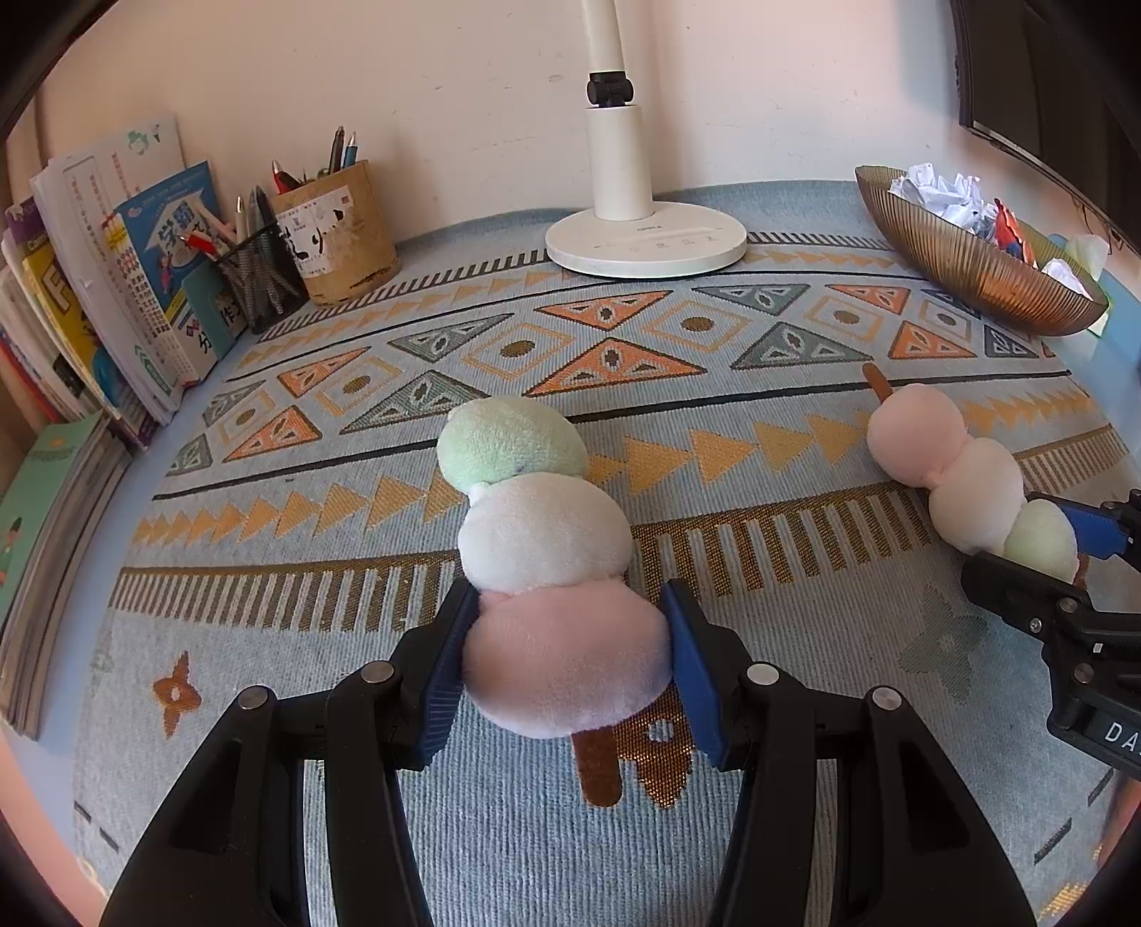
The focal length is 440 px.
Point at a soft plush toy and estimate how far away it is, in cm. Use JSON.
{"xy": [564, 652], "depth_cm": 9.1}
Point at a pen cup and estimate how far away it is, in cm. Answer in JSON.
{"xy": [259, 268], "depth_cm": 31.3}
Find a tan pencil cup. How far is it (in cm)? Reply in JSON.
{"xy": [330, 220], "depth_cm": 27.8}
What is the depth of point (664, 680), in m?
0.098
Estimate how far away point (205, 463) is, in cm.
22.0
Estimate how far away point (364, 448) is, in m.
0.196
